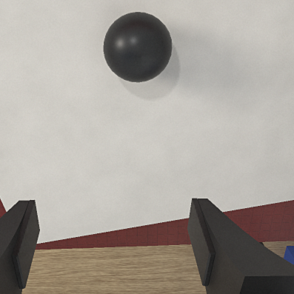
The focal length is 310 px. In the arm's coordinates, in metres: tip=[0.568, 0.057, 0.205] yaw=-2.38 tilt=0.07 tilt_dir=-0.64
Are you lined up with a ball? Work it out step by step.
Ball: at (137, 47)
Spot straight below the gripper: (115, 76)
Error right in the image ≈ 0.017 m
Error up in the image ≈ 0.039 m
Image right, in the arm's axes = (cos(yaw), sin(yaw)) = (cos(-2.38), sin(-2.38)) = (-0.724, -0.690)
Image up, in the arm's axes = (-sin(yaw), cos(yaw)) = (0.690, -0.724)
Move = error right · image right + error up · image up = 0.017 · (-0.724, -0.690) + 0.039 · (0.690, -0.724) = (0.015, -0.040) m
New position = tip + move = (0.568, 0.057) + (0.015, -0.040) = (0.583, 0.017) m
Length of the move = √(0.015² + (-0.040)²) = 0.043 m
Lined up (within 0.02 m)? 0.043 ≥ 0.02, so no
